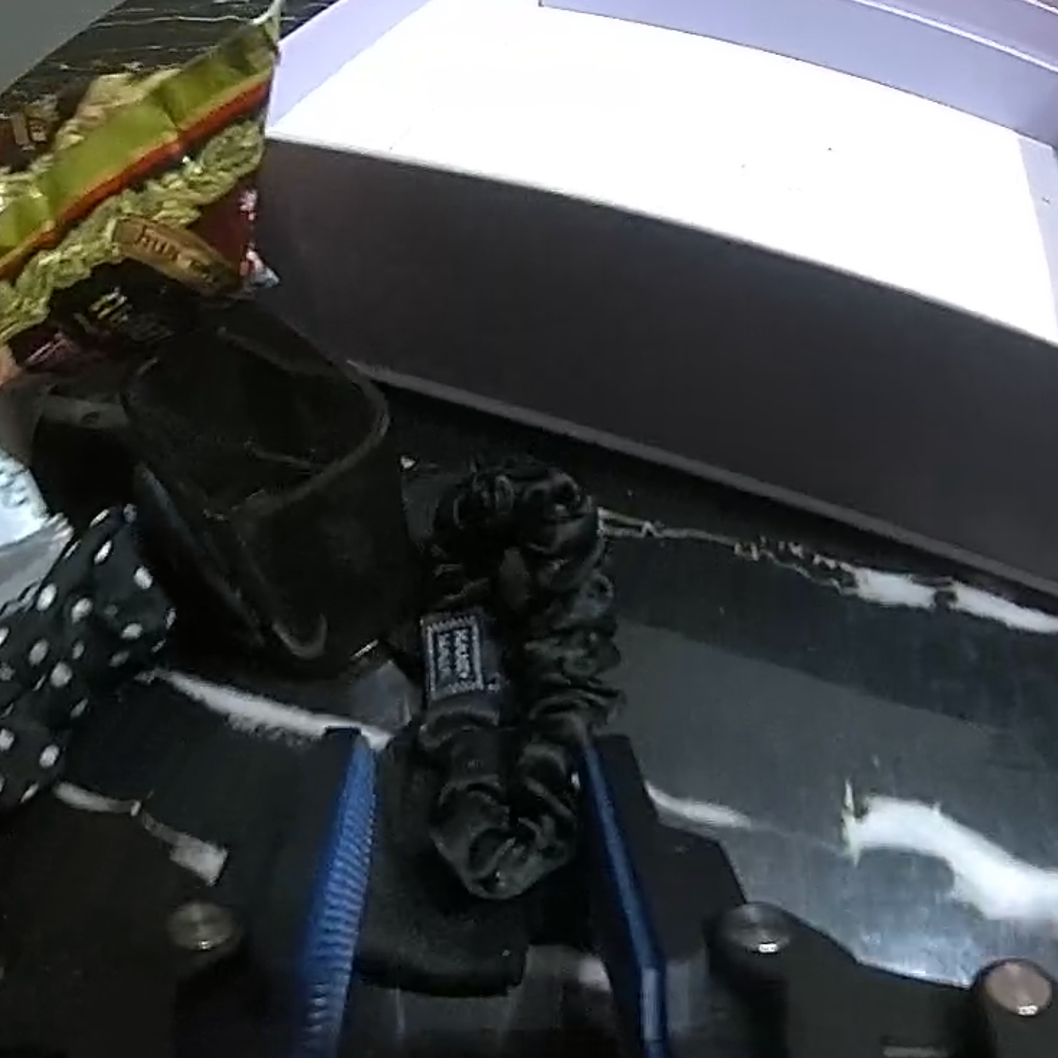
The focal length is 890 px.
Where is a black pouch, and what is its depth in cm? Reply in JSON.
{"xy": [262, 477], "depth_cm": 12.8}
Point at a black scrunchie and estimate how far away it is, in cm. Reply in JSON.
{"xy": [518, 680], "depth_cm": 13.1}
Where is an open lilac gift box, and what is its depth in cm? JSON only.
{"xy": [694, 134], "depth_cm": 25.2}
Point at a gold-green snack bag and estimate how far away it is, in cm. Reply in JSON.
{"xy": [43, 235], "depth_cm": 11.6}
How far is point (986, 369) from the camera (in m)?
0.13
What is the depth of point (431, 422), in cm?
18.6
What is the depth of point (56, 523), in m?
0.13
